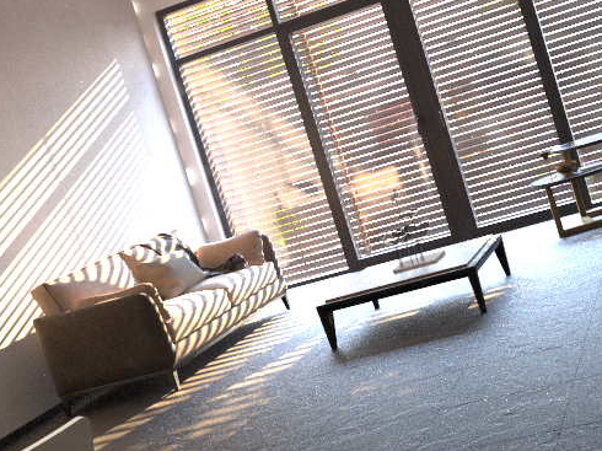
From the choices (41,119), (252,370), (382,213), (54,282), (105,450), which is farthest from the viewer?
(382,213)

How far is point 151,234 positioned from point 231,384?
3.06 m

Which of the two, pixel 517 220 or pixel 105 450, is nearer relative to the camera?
pixel 105 450

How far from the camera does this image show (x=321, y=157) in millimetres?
10159

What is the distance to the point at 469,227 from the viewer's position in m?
9.82

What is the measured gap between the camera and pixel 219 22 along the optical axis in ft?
33.9

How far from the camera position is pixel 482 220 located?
32.3 ft

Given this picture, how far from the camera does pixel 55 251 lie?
26.9 feet

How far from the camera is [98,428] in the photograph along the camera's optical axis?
675 cm

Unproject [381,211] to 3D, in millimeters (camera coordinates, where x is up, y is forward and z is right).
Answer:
(127, 10143, 754)

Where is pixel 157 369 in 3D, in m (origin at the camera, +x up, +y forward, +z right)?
(-0.93, 7.14, -0.92)

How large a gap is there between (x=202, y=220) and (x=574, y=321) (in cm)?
555

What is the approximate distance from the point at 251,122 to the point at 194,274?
2.39 metres

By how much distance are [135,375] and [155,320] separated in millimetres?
412

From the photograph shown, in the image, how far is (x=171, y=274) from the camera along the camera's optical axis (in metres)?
8.29

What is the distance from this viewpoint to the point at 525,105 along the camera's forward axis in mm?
9541

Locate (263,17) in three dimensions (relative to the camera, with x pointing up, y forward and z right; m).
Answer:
(1.95, 10.19, -0.35)

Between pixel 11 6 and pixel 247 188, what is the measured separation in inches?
117

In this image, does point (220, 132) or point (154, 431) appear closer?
point (154, 431)

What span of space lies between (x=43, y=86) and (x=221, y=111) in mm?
2250

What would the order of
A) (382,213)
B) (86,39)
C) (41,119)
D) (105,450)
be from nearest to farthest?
(105,450)
(41,119)
(86,39)
(382,213)

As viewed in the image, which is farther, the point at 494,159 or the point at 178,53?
the point at 178,53

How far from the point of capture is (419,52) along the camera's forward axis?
9693mm
